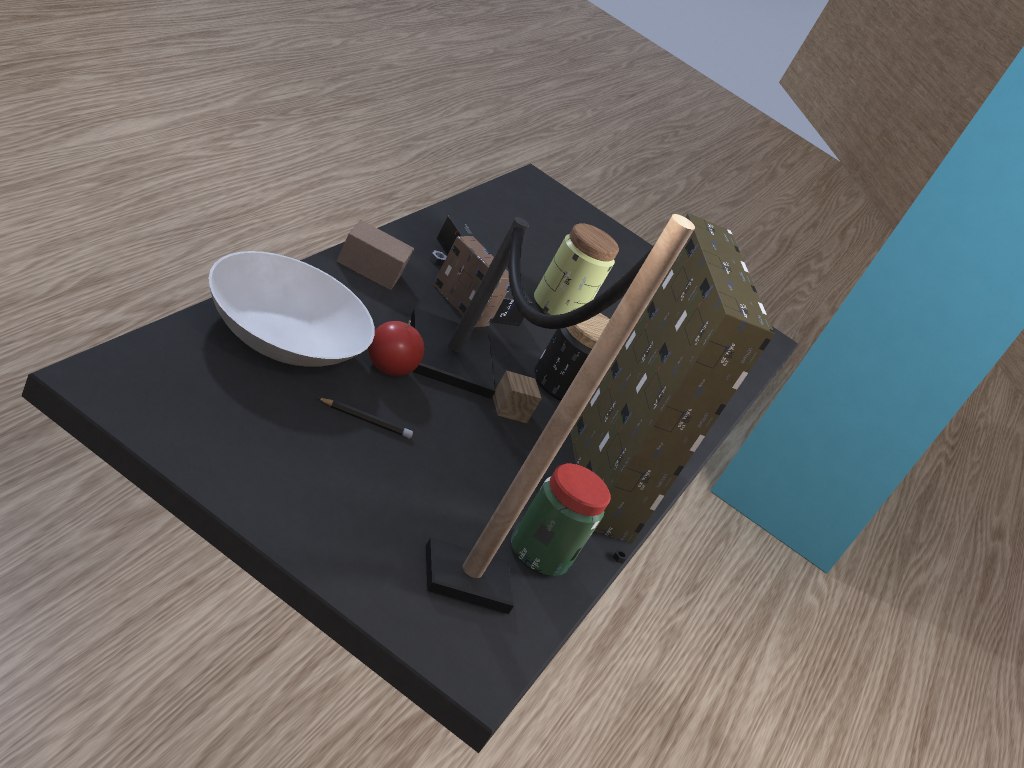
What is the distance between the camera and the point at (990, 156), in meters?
The camera is 2.48 meters from the point at (990, 156).
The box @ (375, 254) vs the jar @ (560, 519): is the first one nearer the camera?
No.
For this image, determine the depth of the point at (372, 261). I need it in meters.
It's 1.57 meters away.
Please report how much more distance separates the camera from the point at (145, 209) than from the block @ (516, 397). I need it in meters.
1.36 meters, approximately.
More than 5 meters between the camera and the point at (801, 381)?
No.
